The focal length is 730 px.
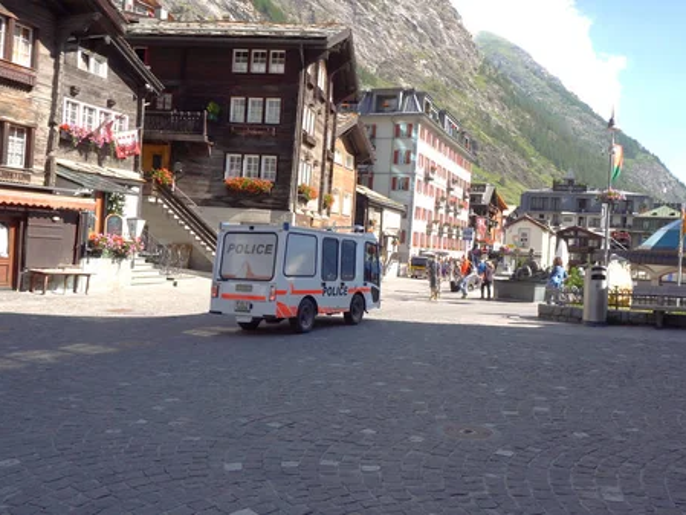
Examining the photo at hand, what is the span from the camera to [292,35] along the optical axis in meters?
36.1

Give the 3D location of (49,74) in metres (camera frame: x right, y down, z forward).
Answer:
(-9.33, -5.84, 23.49)

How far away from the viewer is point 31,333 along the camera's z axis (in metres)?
13.0

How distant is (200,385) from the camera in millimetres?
8874

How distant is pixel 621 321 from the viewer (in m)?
20.4

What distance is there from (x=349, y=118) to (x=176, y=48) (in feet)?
43.5

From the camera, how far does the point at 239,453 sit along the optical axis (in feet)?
19.6

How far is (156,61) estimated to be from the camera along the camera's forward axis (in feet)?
126

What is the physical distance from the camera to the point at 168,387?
342 inches

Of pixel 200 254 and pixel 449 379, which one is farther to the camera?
pixel 200 254

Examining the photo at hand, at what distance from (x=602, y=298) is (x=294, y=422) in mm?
14763

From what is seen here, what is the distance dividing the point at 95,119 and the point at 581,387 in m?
23.0

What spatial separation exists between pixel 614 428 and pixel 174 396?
4.73 meters

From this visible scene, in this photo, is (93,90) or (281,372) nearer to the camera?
(281,372)

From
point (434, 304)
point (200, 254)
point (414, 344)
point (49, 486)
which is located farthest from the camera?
point (200, 254)

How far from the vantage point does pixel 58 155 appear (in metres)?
25.7

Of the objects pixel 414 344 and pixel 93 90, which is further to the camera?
pixel 93 90

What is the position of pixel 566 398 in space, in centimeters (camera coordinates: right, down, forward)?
(273, 172, 880)

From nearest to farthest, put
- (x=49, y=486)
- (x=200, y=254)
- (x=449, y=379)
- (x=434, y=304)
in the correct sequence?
(x=49, y=486), (x=449, y=379), (x=434, y=304), (x=200, y=254)

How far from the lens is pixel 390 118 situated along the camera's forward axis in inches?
2832

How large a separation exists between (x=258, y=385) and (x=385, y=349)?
4.27 m

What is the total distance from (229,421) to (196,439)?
0.75 metres

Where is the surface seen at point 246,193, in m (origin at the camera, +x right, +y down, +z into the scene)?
(-4.92, -3.29, 37.40)
